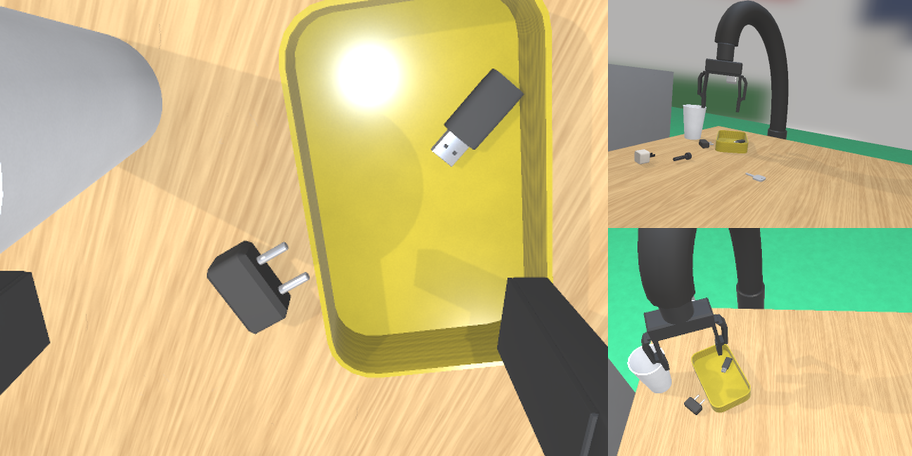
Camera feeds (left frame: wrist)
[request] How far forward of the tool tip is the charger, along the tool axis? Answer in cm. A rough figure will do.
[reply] 10 cm
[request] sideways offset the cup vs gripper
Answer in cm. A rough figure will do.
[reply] left by 6 cm
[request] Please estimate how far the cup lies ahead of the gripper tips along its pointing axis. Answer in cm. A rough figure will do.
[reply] 2 cm
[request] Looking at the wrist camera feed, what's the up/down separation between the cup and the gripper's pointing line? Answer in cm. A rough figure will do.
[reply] up by 4 cm
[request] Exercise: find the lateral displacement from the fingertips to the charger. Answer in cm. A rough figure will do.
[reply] left by 3 cm
